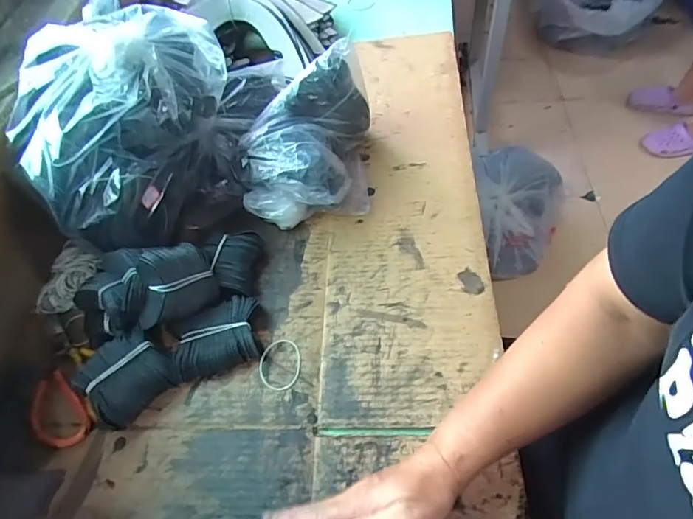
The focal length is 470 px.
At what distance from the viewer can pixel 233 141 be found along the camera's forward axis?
25.04 inches

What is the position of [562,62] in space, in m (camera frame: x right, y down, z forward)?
(0.966, -0.882, 2.096)

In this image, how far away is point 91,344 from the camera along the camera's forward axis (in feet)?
1.771

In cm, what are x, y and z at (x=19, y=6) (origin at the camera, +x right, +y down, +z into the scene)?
(-49.3, -38.2, 70.8)

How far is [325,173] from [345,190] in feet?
0.125

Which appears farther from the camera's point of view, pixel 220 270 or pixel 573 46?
pixel 573 46

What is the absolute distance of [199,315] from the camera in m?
0.529

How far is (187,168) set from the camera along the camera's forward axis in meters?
0.606

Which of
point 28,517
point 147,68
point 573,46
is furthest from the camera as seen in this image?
point 573,46

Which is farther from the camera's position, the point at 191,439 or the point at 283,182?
the point at 283,182

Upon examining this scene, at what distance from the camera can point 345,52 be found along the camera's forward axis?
0.594 meters

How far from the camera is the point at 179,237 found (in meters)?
0.625

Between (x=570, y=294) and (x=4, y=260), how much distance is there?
1.979 feet

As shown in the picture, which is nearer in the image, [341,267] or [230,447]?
[230,447]

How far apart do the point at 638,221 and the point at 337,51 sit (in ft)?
1.362

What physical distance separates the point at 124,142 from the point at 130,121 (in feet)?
0.080

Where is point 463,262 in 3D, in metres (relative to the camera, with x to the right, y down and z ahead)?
(0.142, 0.003, 0.567)

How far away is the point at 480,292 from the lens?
543 millimetres

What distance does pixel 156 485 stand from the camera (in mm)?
459

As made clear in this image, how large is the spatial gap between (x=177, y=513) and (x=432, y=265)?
0.375 m

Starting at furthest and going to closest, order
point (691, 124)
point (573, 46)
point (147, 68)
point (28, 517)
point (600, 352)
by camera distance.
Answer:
1. point (573, 46)
2. point (691, 124)
3. point (147, 68)
4. point (28, 517)
5. point (600, 352)

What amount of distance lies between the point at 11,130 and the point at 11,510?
1.241ft

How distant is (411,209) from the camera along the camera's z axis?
61.9 cm
